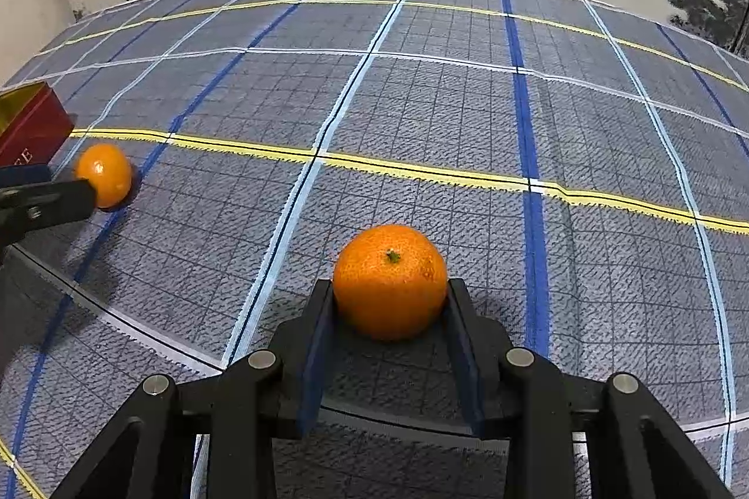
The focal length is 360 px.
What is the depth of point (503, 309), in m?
0.123
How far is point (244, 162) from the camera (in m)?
0.176
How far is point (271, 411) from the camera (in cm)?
6.3
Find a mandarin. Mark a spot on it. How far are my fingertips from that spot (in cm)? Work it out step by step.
Where the fingertips would meet: pixel (391, 296), depth ≈ 12.9 cm
Mandarin: pixel (388, 282), depth ≈ 10.2 cm
Forward = object depth - fingertip depth = 10.2 - 12.9 = -2.7 cm
Right of the fingertips ≈ -0.1 cm
Down from the fingertips ≈ -1.2 cm
Total distance = √(forward² + right² + down²) = √((-2.7)² + (-0.1)² + (-1.2)²) = 3.0 cm
